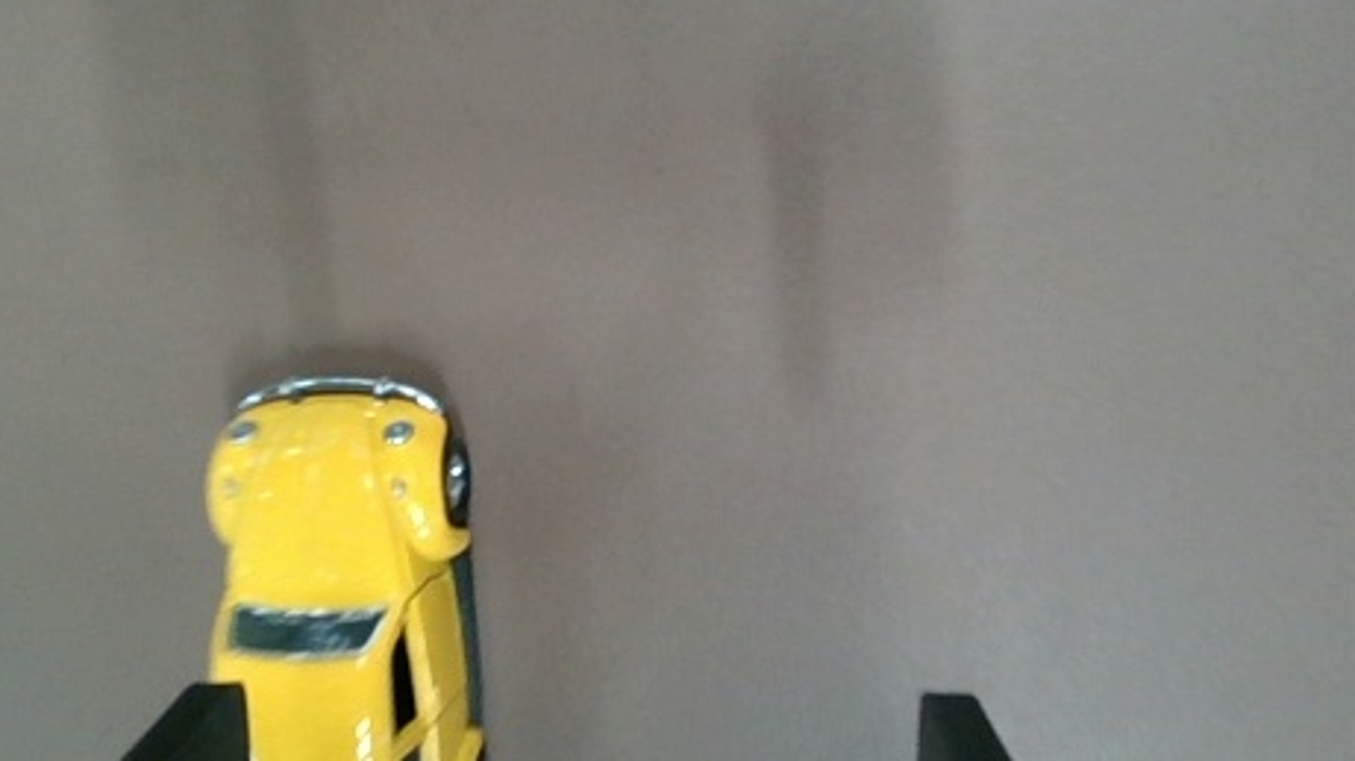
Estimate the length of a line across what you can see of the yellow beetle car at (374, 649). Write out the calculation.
Physical size ≈ 5.0 cm
Edge pixels: (211, 660), (475, 643)
Size in pixels = √((475 - 211)² + (660 - 643)²) = 265 px
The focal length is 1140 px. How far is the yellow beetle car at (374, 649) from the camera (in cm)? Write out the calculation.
Depth = focal length · physical size / size in pixels = 1140 · 5.0 / 265 = 21.5 cm
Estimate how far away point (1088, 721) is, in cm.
22.0
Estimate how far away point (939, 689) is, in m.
0.222
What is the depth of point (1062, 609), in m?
0.217
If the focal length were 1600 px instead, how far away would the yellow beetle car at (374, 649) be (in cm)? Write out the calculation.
Depth = focal length · physical size / size in pixels = 1600 · 5.0 / 265 = 30.2 cm
